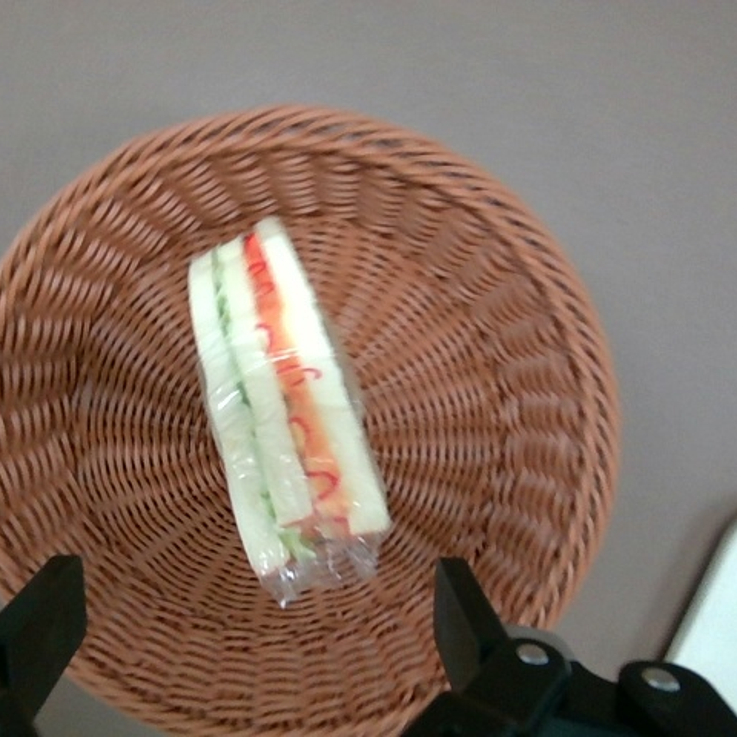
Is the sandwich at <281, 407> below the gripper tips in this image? No.
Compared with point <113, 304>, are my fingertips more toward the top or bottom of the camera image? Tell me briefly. The fingertips are closer to the bottom edge than point <113, 304>.
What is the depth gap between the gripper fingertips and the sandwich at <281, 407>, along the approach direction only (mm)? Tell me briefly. 54 millimeters from the fingertips.
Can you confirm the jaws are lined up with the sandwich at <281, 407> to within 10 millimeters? No.
